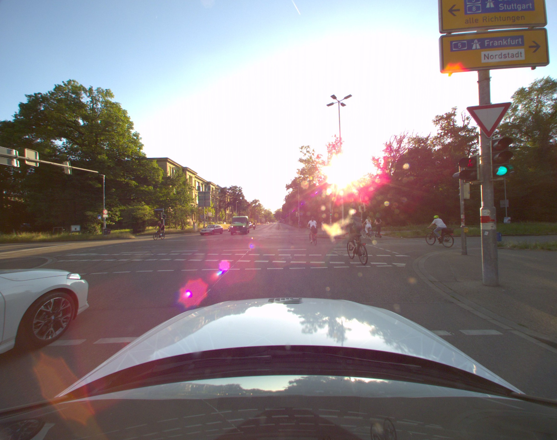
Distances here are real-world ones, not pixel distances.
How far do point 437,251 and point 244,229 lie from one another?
19.8 metres

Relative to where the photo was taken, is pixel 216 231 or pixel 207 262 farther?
pixel 216 231

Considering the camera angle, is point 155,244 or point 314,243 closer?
point 314,243

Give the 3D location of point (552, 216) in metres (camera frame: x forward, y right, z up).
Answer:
(33.07, 42.80, 0.31)

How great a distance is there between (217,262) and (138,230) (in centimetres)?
2921

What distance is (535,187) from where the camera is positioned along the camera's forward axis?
1231 inches

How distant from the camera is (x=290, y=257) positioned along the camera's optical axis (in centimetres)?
861

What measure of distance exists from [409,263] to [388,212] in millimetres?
34787

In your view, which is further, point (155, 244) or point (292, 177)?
point (292, 177)

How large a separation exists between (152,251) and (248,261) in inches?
287

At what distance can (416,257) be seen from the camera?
825cm

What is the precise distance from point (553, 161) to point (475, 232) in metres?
39.2

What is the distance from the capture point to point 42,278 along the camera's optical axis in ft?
8.85

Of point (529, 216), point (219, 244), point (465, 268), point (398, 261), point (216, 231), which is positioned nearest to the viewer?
point (465, 268)

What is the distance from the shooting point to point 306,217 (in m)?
42.0

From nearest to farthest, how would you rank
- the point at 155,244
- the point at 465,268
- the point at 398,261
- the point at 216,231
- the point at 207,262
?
the point at 465,268 → the point at 398,261 → the point at 207,262 → the point at 155,244 → the point at 216,231

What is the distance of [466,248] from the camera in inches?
413

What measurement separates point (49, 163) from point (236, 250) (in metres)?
13.5

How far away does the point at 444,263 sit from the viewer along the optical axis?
7.05 m

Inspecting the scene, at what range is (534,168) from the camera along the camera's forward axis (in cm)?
3317

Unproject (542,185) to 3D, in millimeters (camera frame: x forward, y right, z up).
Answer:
(30325, 37807, 4776)

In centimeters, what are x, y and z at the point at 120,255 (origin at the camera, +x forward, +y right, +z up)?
(1104, -858, -192)

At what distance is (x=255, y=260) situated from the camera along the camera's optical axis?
8126 millimetres
